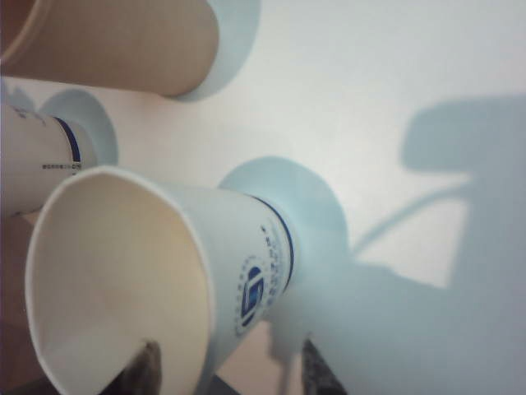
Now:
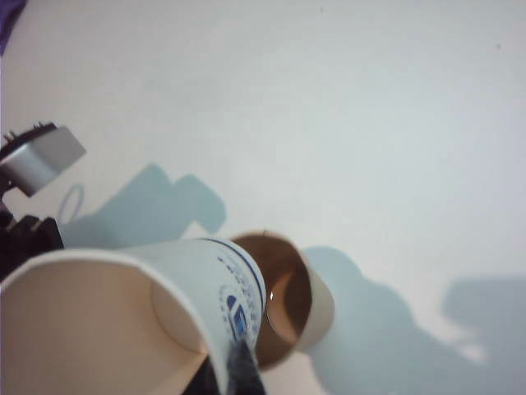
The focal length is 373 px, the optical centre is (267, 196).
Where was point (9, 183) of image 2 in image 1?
moved
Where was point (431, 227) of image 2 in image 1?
out of view
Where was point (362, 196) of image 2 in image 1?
out of view
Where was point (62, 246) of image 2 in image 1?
out of view
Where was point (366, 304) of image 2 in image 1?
[265, 15]
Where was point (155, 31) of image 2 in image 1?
out of view
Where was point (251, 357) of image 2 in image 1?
on the gripper
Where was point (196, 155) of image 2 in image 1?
out of view
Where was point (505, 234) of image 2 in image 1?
out of view
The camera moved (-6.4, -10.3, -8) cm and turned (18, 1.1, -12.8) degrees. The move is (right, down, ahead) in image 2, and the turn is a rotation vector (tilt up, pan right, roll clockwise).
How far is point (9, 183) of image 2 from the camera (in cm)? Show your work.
Match in image 1: it moved, so can't triangulate
Depth by eye ≈ 20.3 cm
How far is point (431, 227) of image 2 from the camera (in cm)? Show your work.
Match in image 1: out of view, so can't triangulate
Depth by eye ≈ 27.0 cm
